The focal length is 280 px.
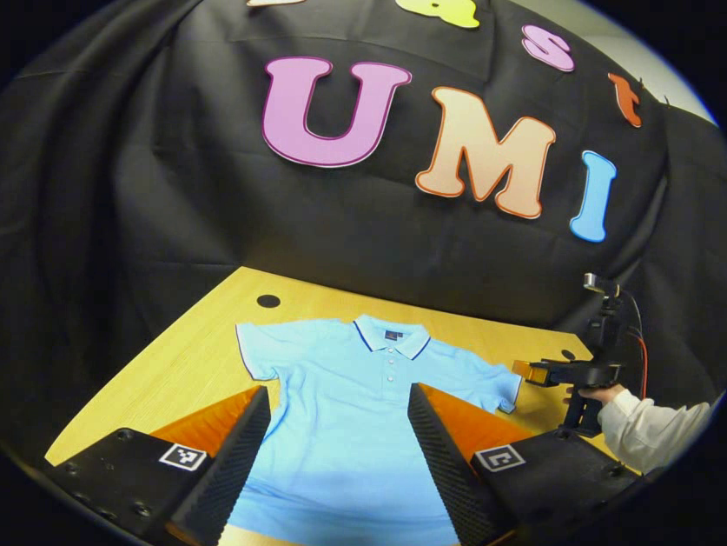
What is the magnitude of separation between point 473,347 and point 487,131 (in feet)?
1.752

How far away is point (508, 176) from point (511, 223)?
124 millimetres

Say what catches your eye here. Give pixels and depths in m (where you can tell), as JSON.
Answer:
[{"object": "collar", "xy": [392, 337], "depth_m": 0.530}, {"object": "pale cuff", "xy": [644, 430]}]

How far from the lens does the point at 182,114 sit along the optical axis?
465 mm

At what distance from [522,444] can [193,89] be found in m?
0.833

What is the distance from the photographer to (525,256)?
60.6 cm

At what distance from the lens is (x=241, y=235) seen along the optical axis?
24.75 inches

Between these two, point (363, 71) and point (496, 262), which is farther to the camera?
point (496, 262)

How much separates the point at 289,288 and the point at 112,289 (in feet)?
1.978

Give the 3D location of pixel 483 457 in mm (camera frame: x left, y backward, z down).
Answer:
(-41, -65, 68)

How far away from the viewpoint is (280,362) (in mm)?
420

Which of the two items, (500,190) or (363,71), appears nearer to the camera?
(363,71)

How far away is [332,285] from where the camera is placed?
0.677 meters

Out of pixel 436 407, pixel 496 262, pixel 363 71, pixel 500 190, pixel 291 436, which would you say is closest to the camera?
pixel 436 407

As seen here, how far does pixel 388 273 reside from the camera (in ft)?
2.130

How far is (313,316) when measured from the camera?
22.07 inches

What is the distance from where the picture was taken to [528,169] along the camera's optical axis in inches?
20.32

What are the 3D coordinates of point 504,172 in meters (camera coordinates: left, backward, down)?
(-0.316, -0.525, -0.253)
